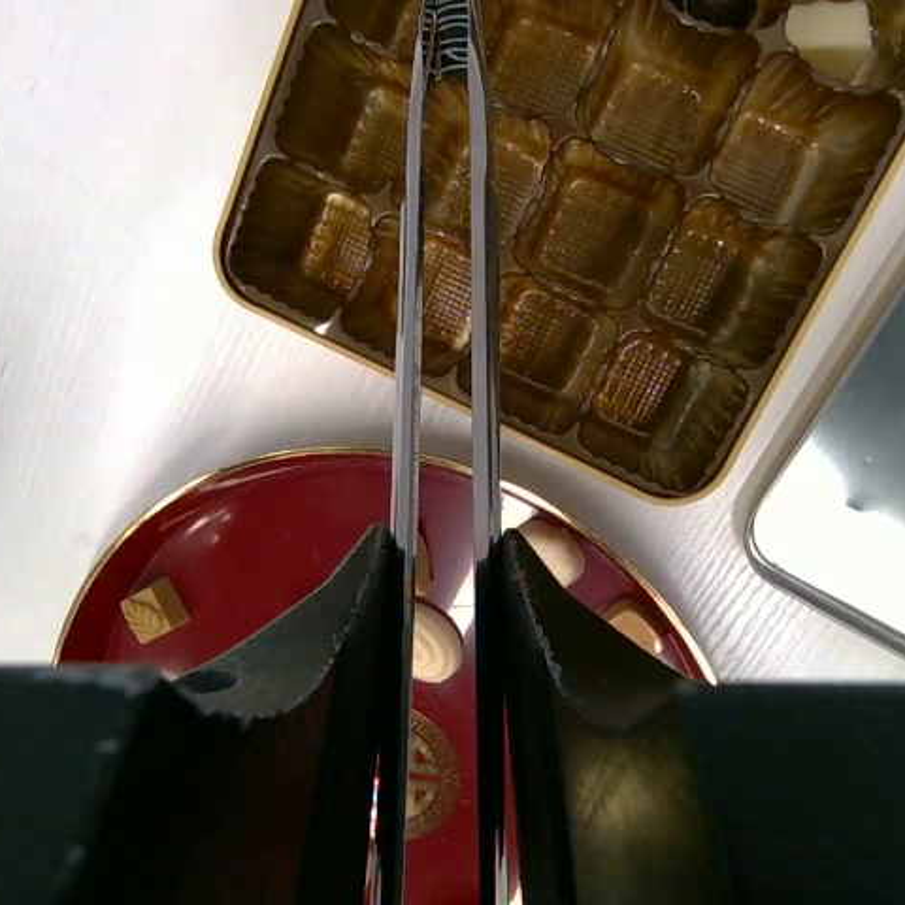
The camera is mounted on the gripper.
Compared with the jaws, the red round lacquered plate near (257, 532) is off to the left.
Along where the gripper points, the separation between its tips and the gold gridded box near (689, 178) is fifteen centimetres.
Taken left-right from the claw, the gold gridded box is located eight centimetres to the right.
